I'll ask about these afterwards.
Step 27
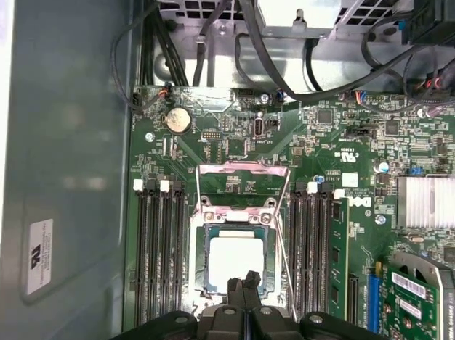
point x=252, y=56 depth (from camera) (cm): 26.1
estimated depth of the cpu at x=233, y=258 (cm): 23.0
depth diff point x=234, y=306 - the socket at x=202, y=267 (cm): -12.5
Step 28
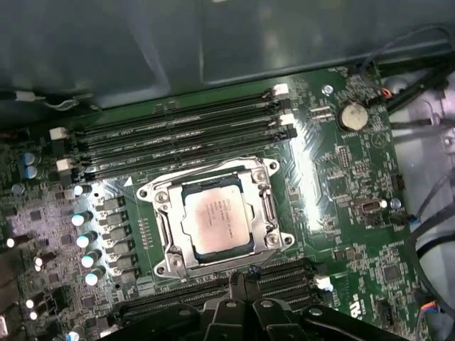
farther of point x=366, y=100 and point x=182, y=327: point x=366, y=100
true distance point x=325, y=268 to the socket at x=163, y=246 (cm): 11.4
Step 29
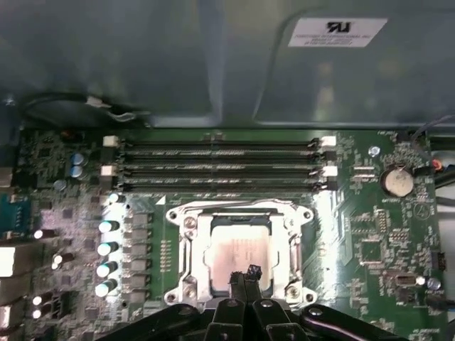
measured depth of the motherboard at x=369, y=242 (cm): 20.0
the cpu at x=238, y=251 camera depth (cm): 19.0
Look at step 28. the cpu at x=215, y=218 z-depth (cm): 19.6
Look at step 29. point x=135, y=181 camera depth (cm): 20.1
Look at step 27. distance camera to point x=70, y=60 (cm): 15.0
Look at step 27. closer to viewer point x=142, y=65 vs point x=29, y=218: point x=29, y=218
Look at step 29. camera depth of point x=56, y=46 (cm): 11.4
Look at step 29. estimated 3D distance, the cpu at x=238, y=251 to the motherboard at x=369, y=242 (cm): 9.5
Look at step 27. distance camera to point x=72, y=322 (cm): 15.9
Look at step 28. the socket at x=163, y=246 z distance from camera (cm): 19.7
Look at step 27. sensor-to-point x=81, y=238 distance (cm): 16.5
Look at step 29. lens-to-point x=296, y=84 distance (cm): 14.5
